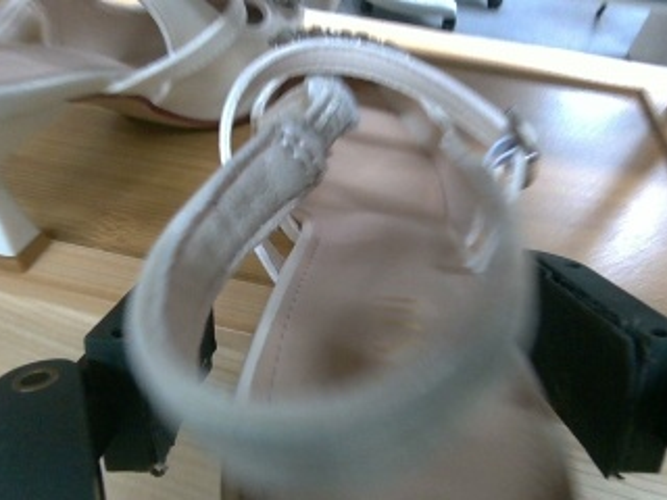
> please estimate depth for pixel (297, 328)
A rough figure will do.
0.12 meters, roughly.
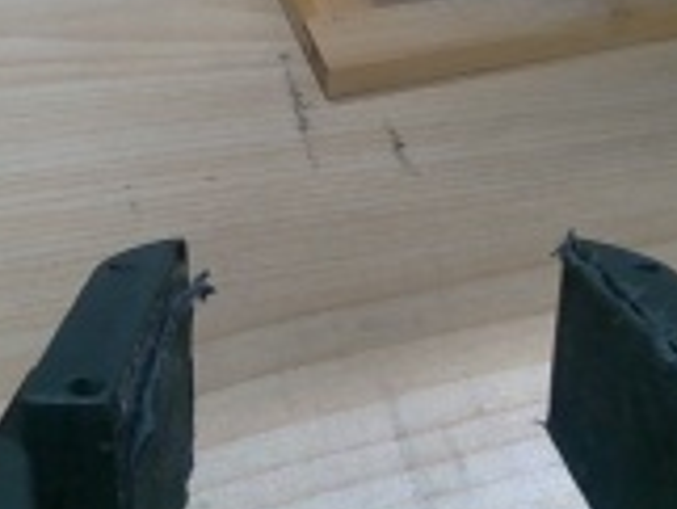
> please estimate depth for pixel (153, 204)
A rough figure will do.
0.20 meters, roughly.
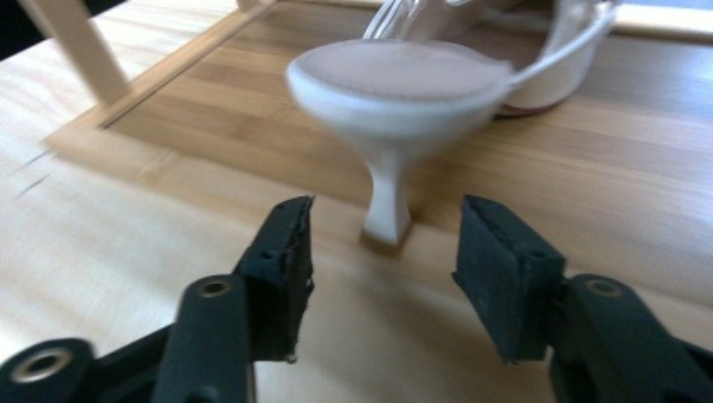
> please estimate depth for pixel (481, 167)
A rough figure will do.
0.16 meters, roughly.
